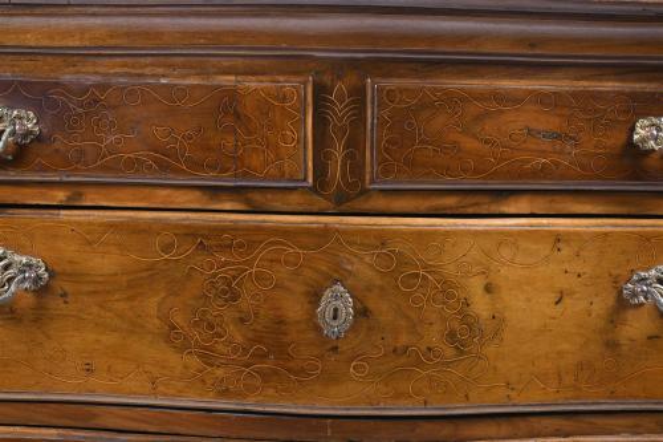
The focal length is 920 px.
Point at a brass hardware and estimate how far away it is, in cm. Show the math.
Pixel: (336, 311)
Opposite edges: (333, 339), (338, 282)
Size in pixels = √((338 − 333)² + (339 − 282)²) = 57 px
Physical size ≈ 7.0 cm
Depth = focal length × physical size ÷ size in pixels = 920 × 7.0 ÷ 57 = 113.0 cm
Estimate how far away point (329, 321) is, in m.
1.121
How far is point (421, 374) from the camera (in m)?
1.150
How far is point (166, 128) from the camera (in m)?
1.115
